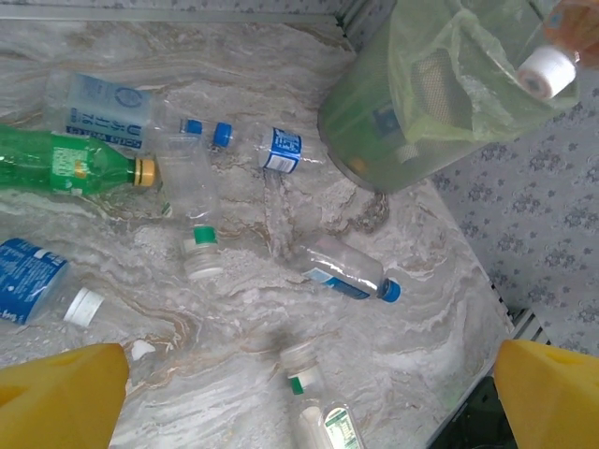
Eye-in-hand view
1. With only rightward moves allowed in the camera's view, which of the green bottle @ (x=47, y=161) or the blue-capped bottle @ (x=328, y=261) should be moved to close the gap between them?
the green bottle
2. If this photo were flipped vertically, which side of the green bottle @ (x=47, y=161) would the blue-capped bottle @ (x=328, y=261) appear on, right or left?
right
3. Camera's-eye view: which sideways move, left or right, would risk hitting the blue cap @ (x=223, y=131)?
left
